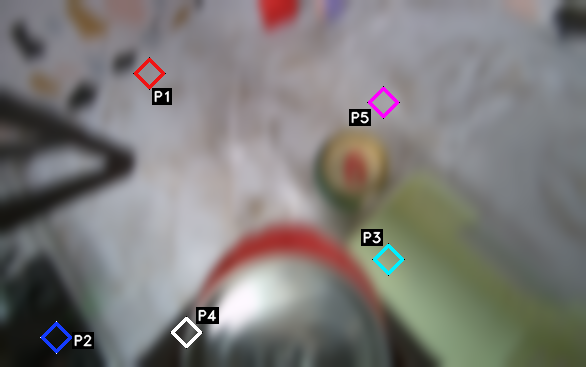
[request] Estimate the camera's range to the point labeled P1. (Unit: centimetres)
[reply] ~35.6 cm
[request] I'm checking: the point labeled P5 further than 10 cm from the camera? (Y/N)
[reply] Y
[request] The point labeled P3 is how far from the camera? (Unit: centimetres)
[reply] ~25.0 cm
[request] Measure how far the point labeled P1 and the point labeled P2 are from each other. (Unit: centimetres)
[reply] ~37.1 cm
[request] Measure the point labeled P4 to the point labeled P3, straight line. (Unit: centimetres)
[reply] ~24.2 cm
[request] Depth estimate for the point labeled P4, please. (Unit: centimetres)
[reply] ~7.1 cm
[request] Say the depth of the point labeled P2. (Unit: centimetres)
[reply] ~25.5 cm
